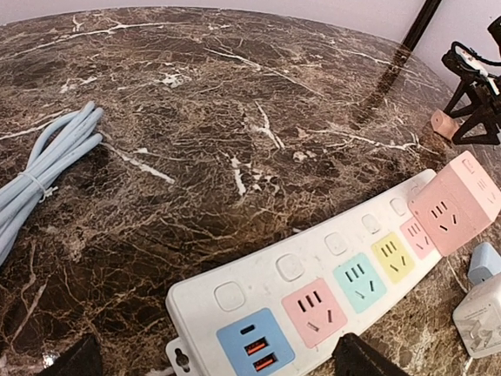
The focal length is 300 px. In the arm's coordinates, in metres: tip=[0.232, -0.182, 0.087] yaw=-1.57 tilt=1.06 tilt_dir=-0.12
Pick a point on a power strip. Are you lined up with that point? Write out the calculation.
Power strip: at (258, 320)
Spot straight below the gripper: (201, 365)
Gap right in the picture ≈ 0.031 m
Gap up in the picture ≈ 0.025 m
Picture right, in the arm's axes = (cos(yaw), sin(yaw)) = (cos(-1.57), sin(-1.57)) = (0.001, -1.000)
Picture up, in the arm's axes = (-sin(yaw), cos(yaw)) = (1.000, 0.001)
Move = gap right × picture right + gap up × picture up = 0.031 × (0.001, -1.000) + 0.025 × (1.000, 0.001) = (0.025, -0.031) m
Goal = tip + move = (0.232, -0.182) + (0.025, -0.031) = (0.257, -0.213) m
Length of the move = √(0.025² + (-0.031)²) = 0.040 m
Lined up (within 0.02 m)? 0.040 ≥ 0.02, so no
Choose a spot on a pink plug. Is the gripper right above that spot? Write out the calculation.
Pink plug: at (455, 207)
Spot straight below the gripper: (201, 365)
Gap right in the picture ≈ 0.189 m
Gap up in the picture ≈ 0.087 m
Picture right, in the arm's axes = (cos(yaw), sin(yaw)) = (cos(-1.57), sin(-1.57)) = (0.001, -1.000)
Picture up, in the arm's axes = (-sin(yaw), cos(yaw)) = (1.000, 0.001)
Move = gap right × picture right + gap up × picture up = 0.189 × (0.001, -1.000) + 0.087 × (1.000, 0.001) = (0.087, -0.189) m
Goal = tip + move = (0.232, -0.182) + (0.087, -0.189) = (0.319, -0.371) m
Length of the move = √(0.087² + (-0.189)²) = 0.208 m
Lined up (within 0.02 m)? 0.208 ≥ 0.02, so no
